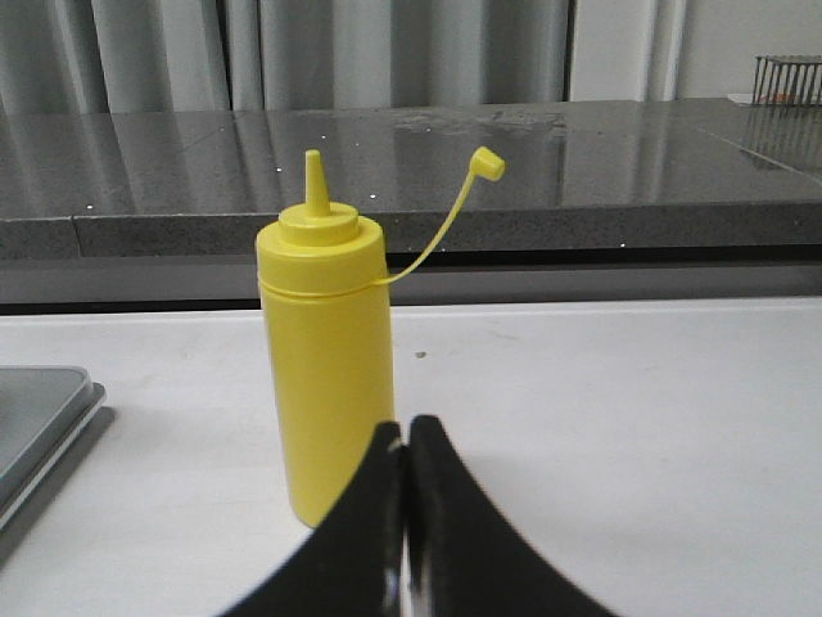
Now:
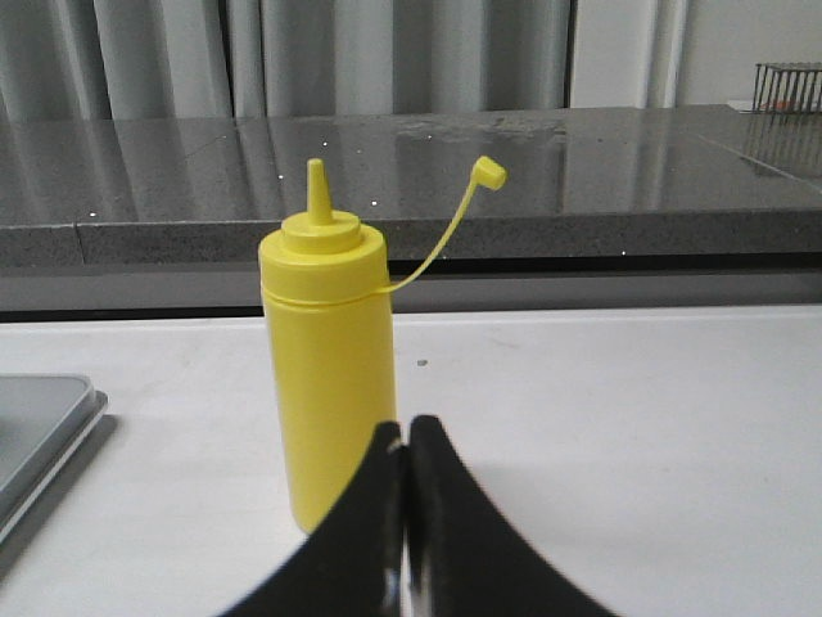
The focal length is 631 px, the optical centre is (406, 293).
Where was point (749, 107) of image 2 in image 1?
[749, 100]
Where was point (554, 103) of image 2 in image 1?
[553, 96]
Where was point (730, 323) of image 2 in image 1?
[729, 315]
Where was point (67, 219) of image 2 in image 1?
[64, 211]
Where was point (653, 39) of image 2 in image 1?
[652, 32]
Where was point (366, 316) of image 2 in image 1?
[364, 308]
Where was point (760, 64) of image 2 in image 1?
[760, 57]
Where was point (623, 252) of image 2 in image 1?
[622, 244]
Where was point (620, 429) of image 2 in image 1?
[619, 421]
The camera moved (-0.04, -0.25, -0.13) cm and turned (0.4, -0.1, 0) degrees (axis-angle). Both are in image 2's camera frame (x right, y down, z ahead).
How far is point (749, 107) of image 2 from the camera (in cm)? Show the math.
Same point in image 1: (749, 100)
Lens distortion: small
Corrected for the turn = (749, 100) rotated by (-0.4, 0.1, 0) degrees = (750, 105)
Shift in y = 105 - 107 = -2 px, too small to triangulate
Depth by eye ~ 107.2 cm
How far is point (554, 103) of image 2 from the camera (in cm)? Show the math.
Same point in image 1: (553, 96)
Lens distortion: small
Corrected for the turn = (553, 96) rotated by (-0.4, 0.1, 0) degrees = (554, 101)
Shift in y = 101 - 103 = -2 px, too small to triangulate
Depth by eye ~ 113.1 cm
